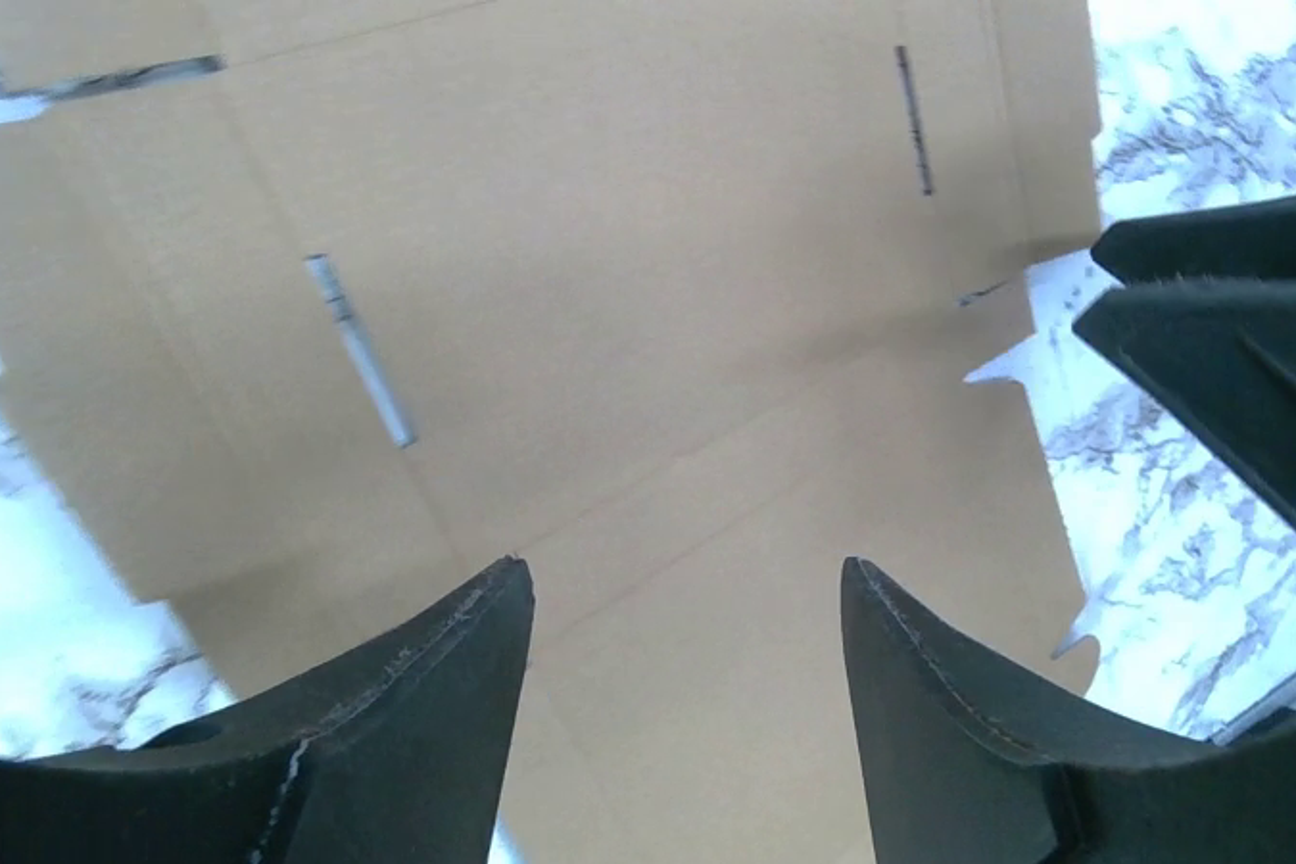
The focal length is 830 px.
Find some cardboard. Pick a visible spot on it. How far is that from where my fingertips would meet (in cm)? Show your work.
Where the fingertips would meet: pixel (683, 576), depth ≈ 14.9 cm
Cardboard: pixel (600, 187), depth ≈ 23.0 cm
Forward = object depth − fingertip depth = 23.0 − 14.9 = 8.1 cm
Right of the fingertips ≈ -2.7 cm
Down from the fingertips ≈ -9.7 cm
Distance = √(forward² + right² + down²) = √(8.1² + (-2.7)² + (-9.7)²) = 12.9 cm
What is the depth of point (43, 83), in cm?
16.4
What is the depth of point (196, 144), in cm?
17.8
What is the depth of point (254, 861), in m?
0.06
